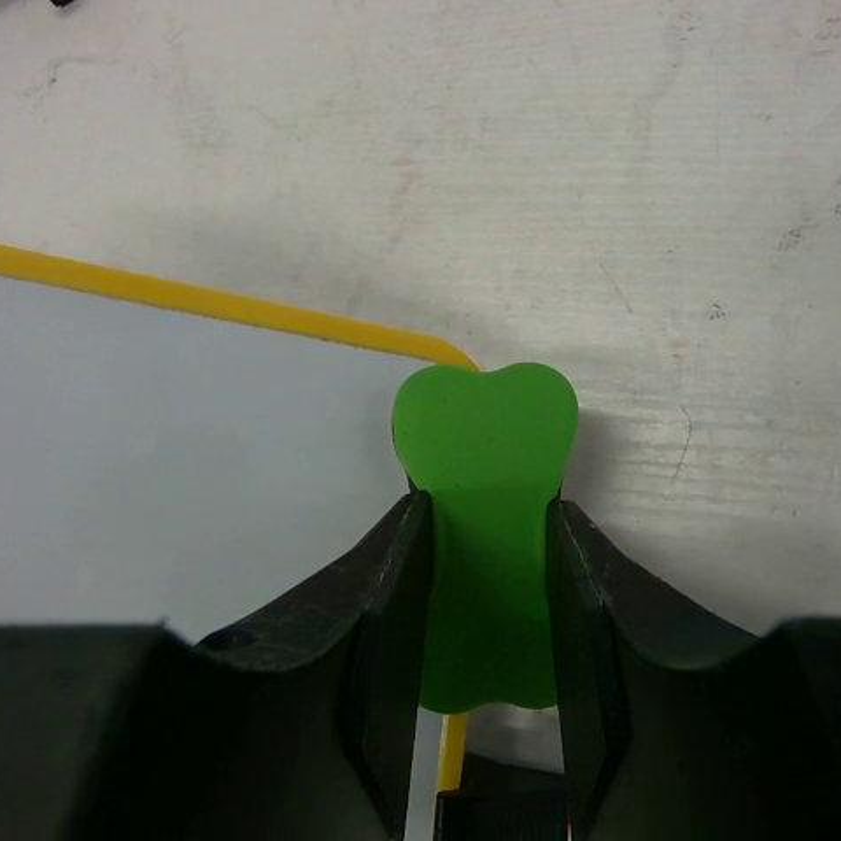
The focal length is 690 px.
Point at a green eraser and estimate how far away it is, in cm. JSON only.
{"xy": [484, 438], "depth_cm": 14.3}
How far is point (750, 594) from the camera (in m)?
0.17
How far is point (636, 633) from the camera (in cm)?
7.5
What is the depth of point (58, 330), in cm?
13.7
